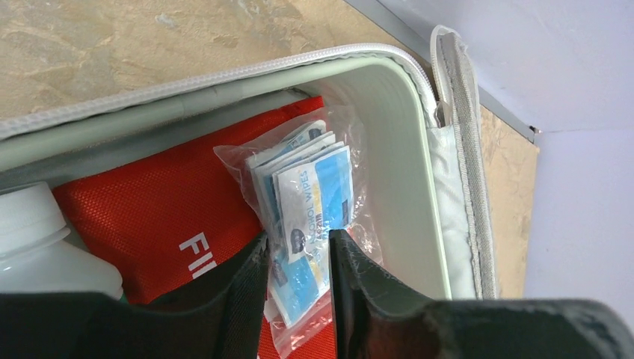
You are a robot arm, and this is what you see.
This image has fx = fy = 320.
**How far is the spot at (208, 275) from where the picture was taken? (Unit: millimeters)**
93 millimeters

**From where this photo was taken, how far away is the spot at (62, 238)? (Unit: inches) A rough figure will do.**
4 inches

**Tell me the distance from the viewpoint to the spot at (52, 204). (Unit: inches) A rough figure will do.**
4 inches

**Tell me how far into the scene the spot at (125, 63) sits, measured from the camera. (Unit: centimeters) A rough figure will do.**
14 centimeters

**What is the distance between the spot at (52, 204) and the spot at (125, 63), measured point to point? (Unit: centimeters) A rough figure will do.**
7 centimeters

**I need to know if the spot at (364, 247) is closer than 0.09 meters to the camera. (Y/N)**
N

